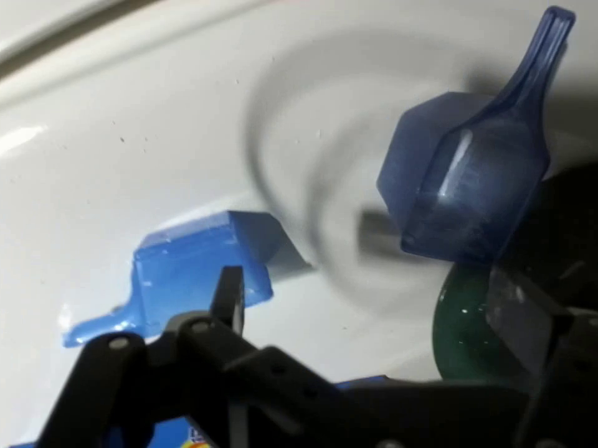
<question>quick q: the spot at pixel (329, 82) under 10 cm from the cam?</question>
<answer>No.</answer>
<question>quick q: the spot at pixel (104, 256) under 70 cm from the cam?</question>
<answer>Yes.</answer>
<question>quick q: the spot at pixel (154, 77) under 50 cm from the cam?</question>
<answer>Yes.</answer>
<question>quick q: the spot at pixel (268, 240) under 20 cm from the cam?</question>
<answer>No.</answer>
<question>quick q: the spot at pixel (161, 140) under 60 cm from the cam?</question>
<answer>Yes.</answer>
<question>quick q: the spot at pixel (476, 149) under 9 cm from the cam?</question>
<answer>No.</answer>
